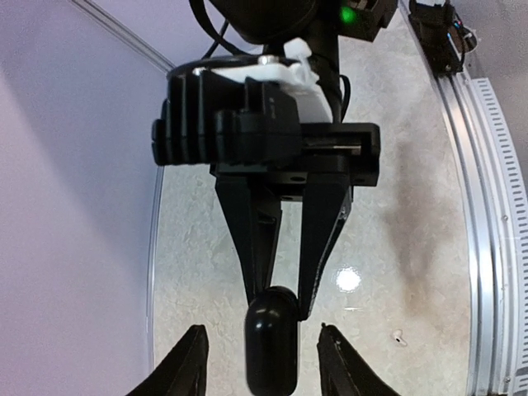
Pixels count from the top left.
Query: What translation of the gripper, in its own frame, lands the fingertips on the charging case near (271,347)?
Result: 0.4 cm to the right / 3.1 cm down / 1.7 cm forward
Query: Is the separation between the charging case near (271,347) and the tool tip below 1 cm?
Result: no
